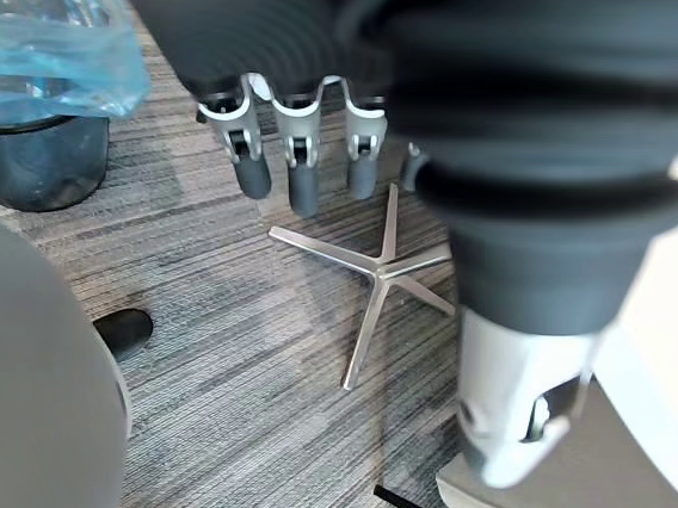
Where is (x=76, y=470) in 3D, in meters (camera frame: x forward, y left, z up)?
(0.136, 0.100, -0.082)

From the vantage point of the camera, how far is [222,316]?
23.19 inches

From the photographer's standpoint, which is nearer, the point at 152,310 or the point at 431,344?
the point at 152,310

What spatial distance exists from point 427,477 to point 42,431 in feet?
2.413

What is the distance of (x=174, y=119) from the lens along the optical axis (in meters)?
0.632

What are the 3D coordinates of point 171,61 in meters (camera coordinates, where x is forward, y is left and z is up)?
(0.079, 0.036, 0.041)

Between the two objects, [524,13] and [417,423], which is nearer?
[524,13]

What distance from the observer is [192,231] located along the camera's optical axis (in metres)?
0.598

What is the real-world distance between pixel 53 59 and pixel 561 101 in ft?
1.087

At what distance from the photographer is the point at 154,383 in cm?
52.2

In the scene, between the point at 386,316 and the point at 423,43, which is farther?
the point at 386,316

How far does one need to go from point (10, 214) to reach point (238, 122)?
21.24 inches

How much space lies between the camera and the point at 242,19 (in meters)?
0.065

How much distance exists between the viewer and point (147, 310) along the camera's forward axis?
539 millimetres

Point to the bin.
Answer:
(28, 127)

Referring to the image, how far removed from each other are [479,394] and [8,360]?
153mm

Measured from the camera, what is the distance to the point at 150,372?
52.3 centimetres

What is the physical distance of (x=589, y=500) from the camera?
39.3cm
